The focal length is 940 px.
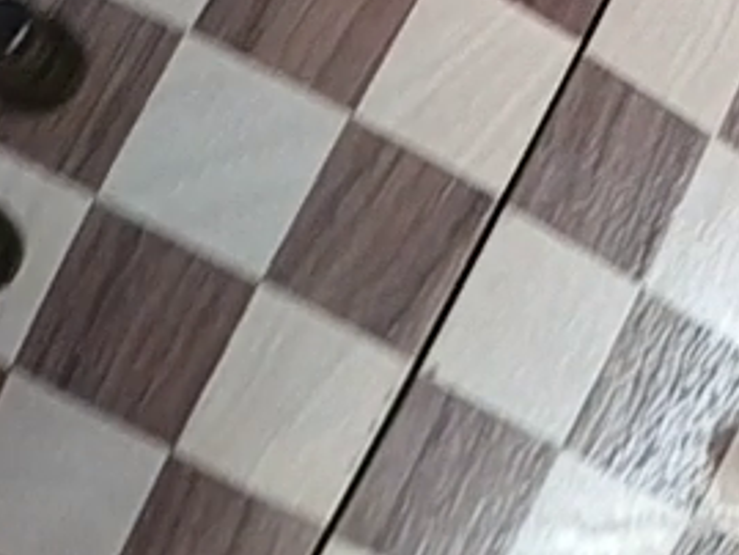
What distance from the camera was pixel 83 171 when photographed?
0.479 feet

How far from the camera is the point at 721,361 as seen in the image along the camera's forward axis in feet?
0.525

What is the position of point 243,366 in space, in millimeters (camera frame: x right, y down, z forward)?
(-20, 14, 149)

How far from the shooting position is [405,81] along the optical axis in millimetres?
152

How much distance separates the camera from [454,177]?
0.153m

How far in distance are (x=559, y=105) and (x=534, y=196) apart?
1.6 cm

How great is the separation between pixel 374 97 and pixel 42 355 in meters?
0.068

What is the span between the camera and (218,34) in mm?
149

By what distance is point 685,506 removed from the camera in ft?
0.524

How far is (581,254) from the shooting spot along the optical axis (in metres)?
0.156

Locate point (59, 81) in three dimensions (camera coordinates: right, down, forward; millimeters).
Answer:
(-47, -31, 139)

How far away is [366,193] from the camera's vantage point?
15.2cm

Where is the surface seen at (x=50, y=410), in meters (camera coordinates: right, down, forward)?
(-0.051, 0.021, 0.145)

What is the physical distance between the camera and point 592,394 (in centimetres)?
15.7

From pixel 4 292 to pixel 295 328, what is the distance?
48 millimetres

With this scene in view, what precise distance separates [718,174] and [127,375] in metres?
0.107

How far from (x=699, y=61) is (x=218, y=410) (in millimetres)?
103

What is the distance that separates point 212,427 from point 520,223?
2.37 inches
